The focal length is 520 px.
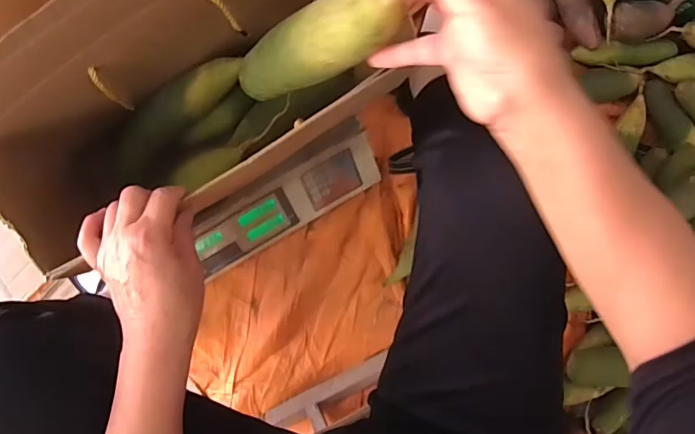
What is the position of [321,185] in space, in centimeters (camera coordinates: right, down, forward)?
(-3.5, -4.4, 71.7)

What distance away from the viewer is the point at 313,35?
33.5cm

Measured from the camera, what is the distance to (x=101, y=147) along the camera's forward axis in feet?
1.63

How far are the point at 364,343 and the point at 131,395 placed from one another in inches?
18.40

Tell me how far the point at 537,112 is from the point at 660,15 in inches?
28.27

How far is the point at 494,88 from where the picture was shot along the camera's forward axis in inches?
9.93

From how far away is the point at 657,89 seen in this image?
781mm

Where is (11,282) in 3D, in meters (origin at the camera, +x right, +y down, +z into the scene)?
(-0.530, 0.104, 0.696)

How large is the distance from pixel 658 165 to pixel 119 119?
2.675 feet

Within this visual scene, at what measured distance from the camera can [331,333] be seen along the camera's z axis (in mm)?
756

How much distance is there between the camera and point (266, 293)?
746 mm

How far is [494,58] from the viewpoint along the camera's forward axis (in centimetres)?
23.9

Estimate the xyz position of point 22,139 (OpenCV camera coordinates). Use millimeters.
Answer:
(-294, -70, 403)

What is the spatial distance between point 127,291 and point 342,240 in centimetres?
44.5

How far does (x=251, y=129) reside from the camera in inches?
23.16

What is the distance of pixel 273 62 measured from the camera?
38.6cm

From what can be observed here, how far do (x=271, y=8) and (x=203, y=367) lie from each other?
1.695ft
